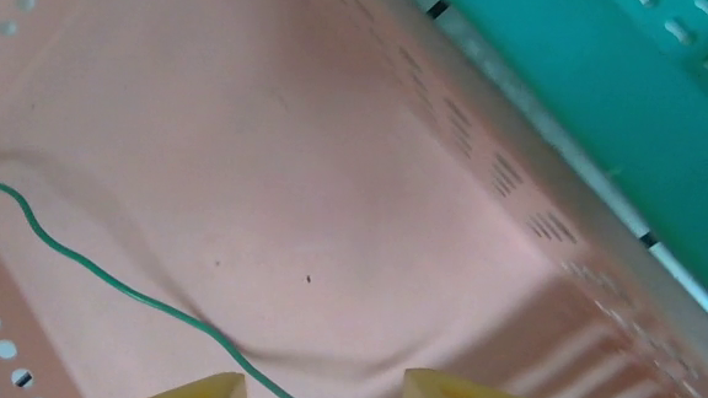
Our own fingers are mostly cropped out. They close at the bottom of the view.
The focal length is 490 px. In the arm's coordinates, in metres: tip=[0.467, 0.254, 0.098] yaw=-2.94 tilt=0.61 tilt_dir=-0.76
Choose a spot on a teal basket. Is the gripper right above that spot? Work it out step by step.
Teal basket: at (589, 4)
Going straight down, the gripper lands at: (408, 321)
Error right in the picture ~ 0.045 m
Error up in the picture ~ 0.058 m
Picture right, in the arm's axes = (cos(yaw), sin(yaw)) = (cos(-2.94), sin(-2.94)) = (-0.980, -0.200)
Picture up, in the arm's axes = (-sin(yaw), cos(yaw)) = (0.200, -0.980)
Move = error right * picture right + error up * picture up = 0.045 * (-0.980, -0.200) + 0.058 * (0.200, -0.980) = (-0.033, -0.066) m
Goal = tip + move = (0.467, 0.254) + (-0.033, -0.066) = (0.434, 0.188) m
Length of the move = sqrt((-0.033)**2 + (-0.066)**2) = 0.074 m
Lined up (within 0.02 m)? 0.074 >= 0.02, so no
